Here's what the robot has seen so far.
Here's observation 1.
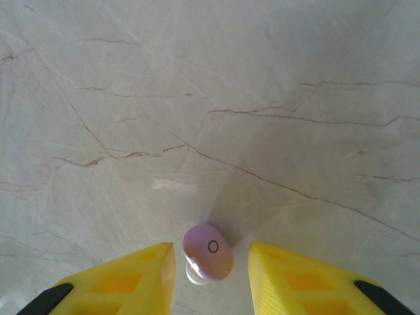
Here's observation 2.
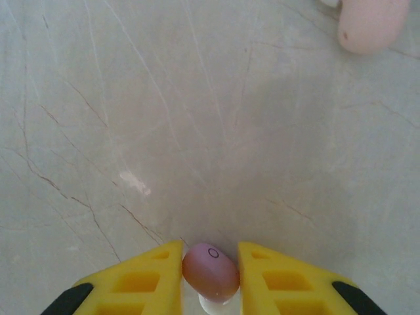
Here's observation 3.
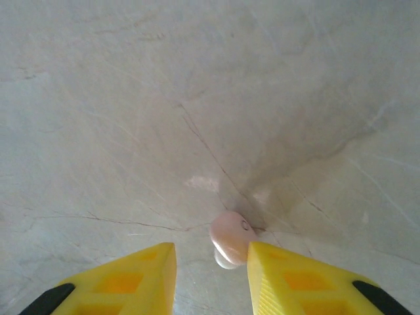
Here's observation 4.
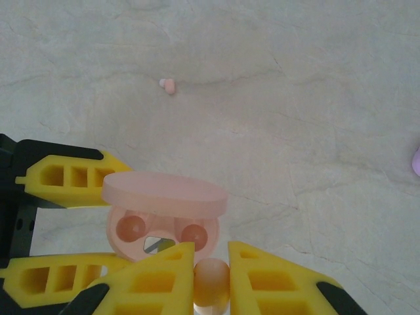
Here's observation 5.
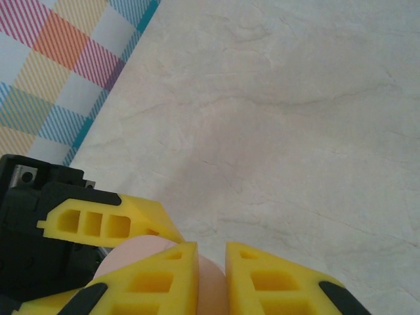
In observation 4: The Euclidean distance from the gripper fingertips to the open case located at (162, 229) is 2 inches.
